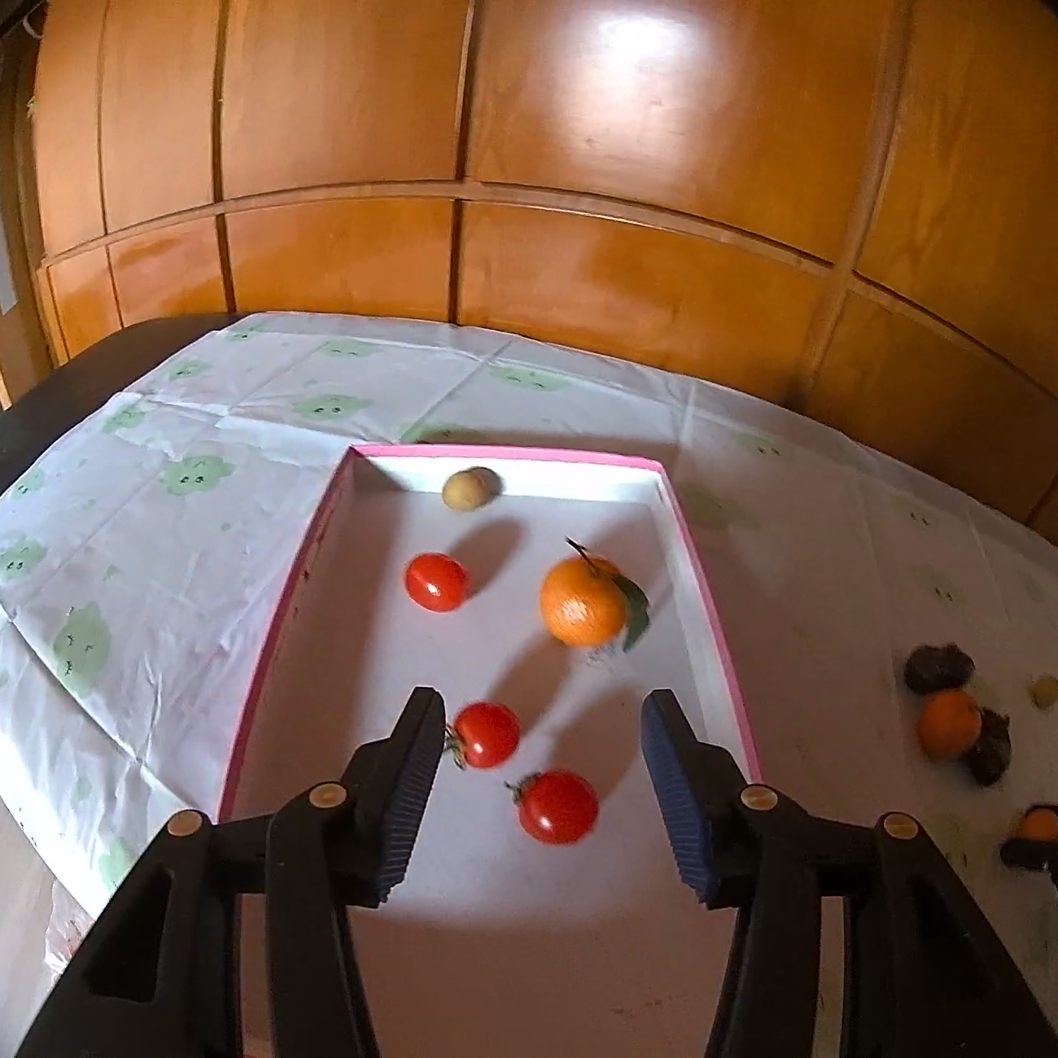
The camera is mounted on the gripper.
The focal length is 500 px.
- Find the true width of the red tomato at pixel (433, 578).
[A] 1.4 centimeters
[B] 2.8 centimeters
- [B]
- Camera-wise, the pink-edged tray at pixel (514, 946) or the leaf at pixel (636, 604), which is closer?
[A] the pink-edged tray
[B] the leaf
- [A]
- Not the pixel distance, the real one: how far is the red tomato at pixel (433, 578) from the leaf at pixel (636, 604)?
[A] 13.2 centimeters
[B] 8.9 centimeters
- [B]
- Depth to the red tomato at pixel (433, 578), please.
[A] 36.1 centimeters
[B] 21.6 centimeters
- [B]
